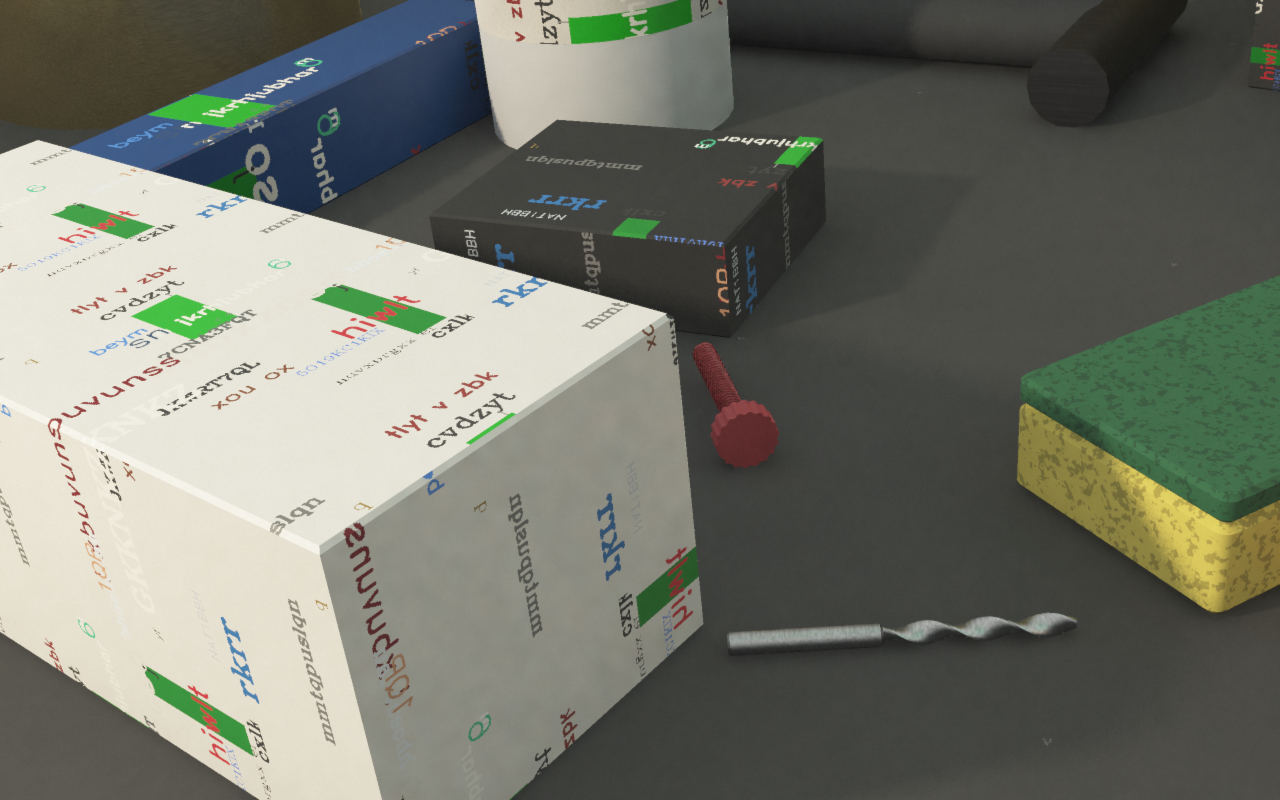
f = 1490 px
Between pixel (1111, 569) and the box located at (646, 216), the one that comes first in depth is pixel (1111, 569).
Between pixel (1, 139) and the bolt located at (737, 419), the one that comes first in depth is the bolt located at (737, 419).
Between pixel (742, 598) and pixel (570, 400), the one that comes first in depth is pixel (570, 400).
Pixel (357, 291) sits 10.7 in from the camera.
